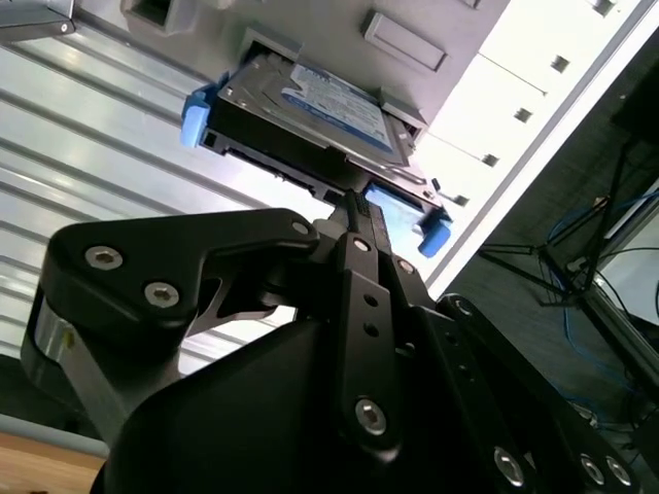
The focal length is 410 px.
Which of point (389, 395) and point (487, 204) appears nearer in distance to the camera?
point (389, 395)

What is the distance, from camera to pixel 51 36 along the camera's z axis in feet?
0.833

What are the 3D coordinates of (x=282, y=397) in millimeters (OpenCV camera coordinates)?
(-8, 26, 68)

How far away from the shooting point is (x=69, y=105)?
0.302 metres

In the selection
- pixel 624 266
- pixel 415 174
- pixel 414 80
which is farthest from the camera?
pixel 624 266

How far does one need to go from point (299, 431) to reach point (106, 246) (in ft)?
0.162

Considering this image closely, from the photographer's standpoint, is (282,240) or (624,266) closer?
(282,240)

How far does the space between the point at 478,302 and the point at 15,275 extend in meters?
1.367

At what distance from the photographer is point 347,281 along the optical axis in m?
0.097

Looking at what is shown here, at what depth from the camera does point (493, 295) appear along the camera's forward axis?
4.721 ft

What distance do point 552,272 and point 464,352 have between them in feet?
4.312

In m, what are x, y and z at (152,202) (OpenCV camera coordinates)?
(-0.149, -0.036, 0.344)

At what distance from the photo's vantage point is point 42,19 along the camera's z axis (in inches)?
9.57

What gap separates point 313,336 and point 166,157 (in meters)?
0.283

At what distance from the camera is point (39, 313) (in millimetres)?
77

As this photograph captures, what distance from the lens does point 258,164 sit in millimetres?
164

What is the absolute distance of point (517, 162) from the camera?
32.2 cm

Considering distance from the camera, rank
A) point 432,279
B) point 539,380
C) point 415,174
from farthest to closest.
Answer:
point 432,279 > point 415,174 > point 539,380

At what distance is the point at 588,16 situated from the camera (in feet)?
0.878

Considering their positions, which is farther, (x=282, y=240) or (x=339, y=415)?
(x=282, y=240)

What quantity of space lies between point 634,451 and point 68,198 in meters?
2.503

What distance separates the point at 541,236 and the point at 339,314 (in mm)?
1382

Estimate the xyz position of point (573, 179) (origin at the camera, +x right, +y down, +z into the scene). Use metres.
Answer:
(0.720, -0.192, 1.188)
